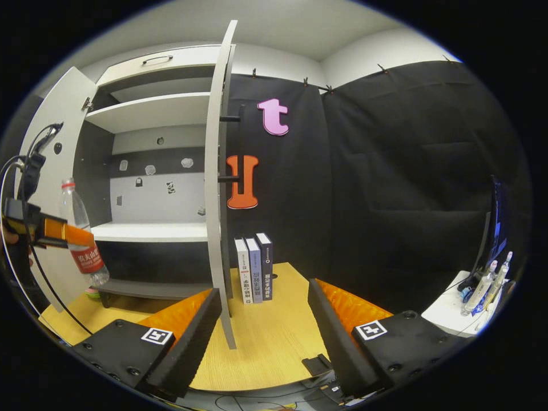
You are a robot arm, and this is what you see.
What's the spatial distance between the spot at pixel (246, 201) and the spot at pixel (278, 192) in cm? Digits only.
20.2
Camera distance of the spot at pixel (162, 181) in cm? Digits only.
61.1
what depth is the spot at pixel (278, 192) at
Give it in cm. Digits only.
103.8
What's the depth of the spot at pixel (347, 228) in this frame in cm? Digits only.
106.3
